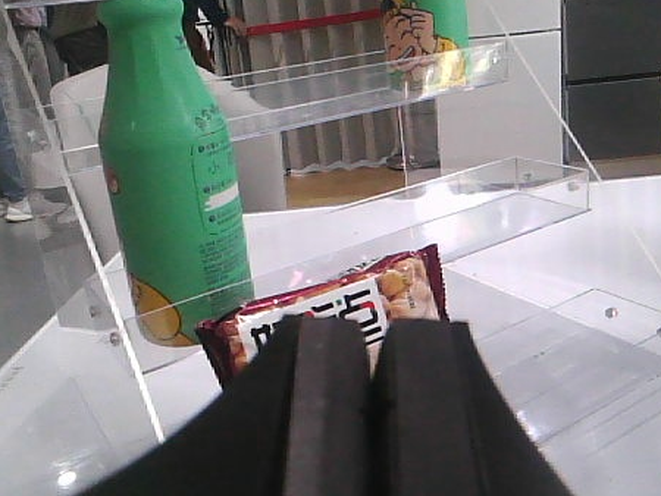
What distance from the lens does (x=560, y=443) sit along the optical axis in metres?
0.429

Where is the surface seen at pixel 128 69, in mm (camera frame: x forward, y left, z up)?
(355, 98, 87)

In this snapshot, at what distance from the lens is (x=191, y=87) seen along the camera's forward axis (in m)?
0.362

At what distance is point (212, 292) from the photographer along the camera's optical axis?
0.380 meters

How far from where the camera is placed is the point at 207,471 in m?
0.075

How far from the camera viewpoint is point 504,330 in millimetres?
565

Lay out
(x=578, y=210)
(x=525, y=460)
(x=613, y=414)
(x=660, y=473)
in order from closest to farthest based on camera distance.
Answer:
(x=525, y=460) → (x=660, y=473) → (x=613, y=414) → (x=578, y=210)

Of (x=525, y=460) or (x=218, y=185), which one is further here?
(x=218, y=185)

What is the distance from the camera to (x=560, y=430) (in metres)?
0.440

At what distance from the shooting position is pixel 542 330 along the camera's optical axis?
0.556 metres

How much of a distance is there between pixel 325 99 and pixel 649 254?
0.364m

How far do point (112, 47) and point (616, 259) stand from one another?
49.7cm

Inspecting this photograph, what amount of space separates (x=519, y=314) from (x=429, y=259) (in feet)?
0.700

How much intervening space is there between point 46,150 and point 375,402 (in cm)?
36.3

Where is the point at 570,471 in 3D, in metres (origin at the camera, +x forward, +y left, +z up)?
(0.404, -0.134, -0.125)

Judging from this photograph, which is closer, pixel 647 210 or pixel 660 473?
pixel 660 473

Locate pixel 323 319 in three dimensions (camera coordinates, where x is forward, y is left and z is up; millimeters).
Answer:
(114, 1, -11)

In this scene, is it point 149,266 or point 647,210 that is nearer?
point 149,266

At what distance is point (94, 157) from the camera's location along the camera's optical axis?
0.415m

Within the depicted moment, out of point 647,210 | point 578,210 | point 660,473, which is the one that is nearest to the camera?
point 660,473

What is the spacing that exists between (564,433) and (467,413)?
38.2 centimetres

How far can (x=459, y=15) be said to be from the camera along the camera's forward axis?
0.521m

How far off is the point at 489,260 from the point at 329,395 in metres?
0.630
